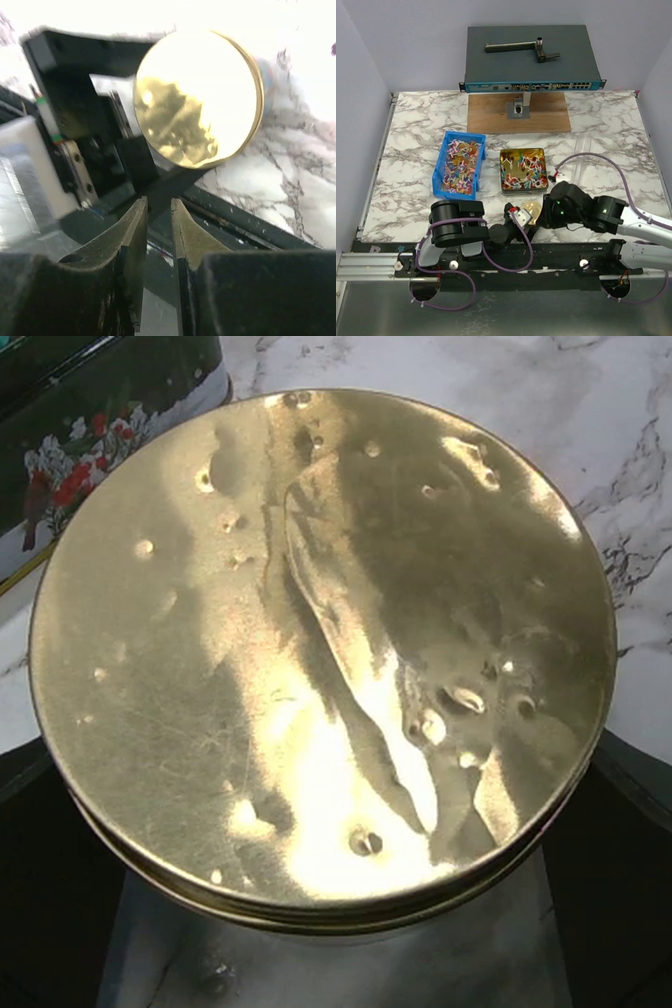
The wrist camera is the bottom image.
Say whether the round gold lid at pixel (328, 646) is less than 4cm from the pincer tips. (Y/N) N.
